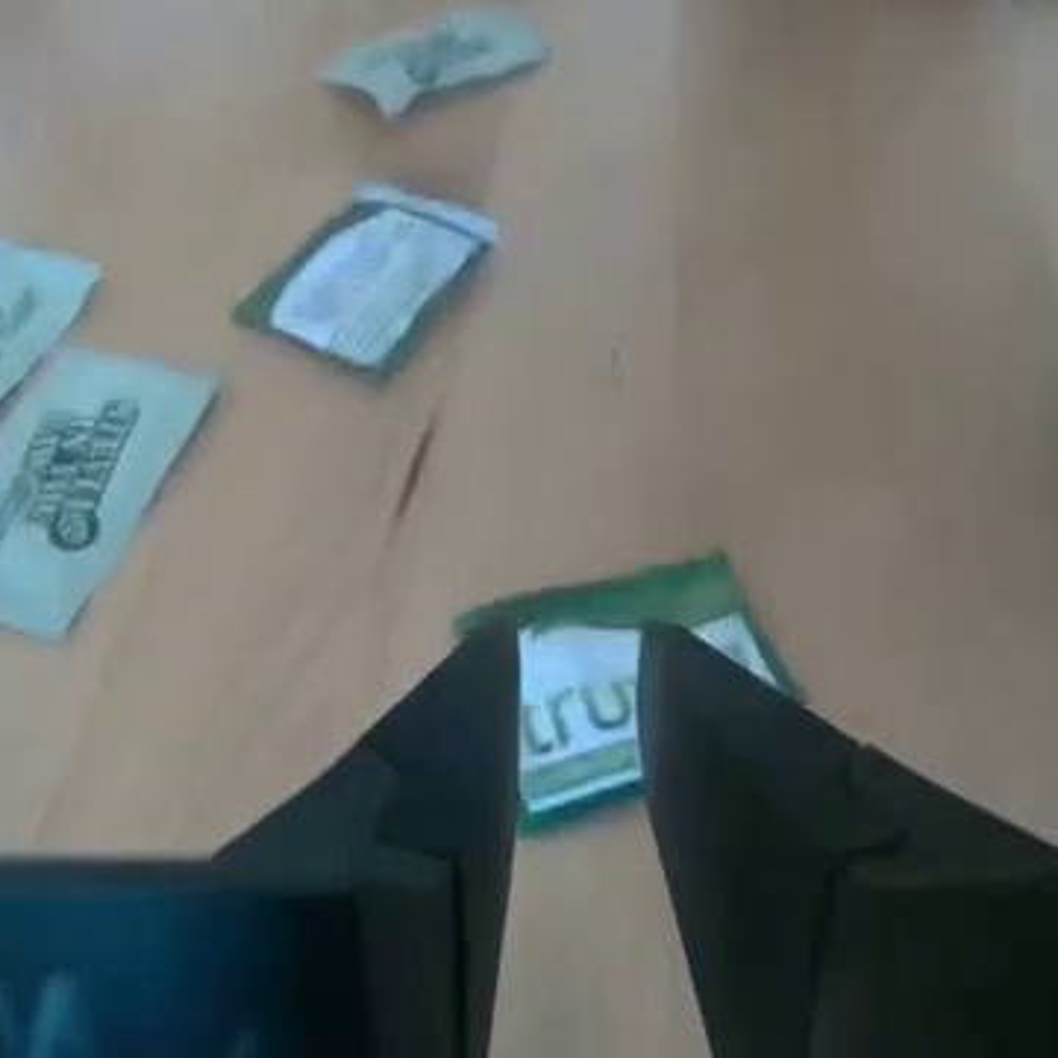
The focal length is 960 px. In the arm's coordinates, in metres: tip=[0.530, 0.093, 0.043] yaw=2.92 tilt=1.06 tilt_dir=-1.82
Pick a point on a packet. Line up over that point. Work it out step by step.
Packet: at (589, 715)
Spot straight below the gripper: (550, 843)
Offset right in the image ~ 0.007 m
Offset up in the image ~ 0.021 m
Image right, in the arm's axes = (cos(yaw), sin(yaw)) = (cos(2.92), sin(2.92)) = (-0.976, 0.220)
Image up, in the arm's axes = (-sin(yaw), cos(yaw)) = (-0.220, -0.976)
Move = offset right * image right + offset up * image up = 0.007 * (-0.976, 0.220) + 0.021 * (-0.220, -0.976) = (-0.011, -0.019) m
Target = tip + move = (0.530, 0.093) + (-0.011, -0.019) = (0.519, 0.074) m
Distance to move = sqrt((-0.011)**2 + (-0.019)**2) = 0.022 m
Lined up to begin with (within 0.02 m)? 0.022 >= 0.02, so no
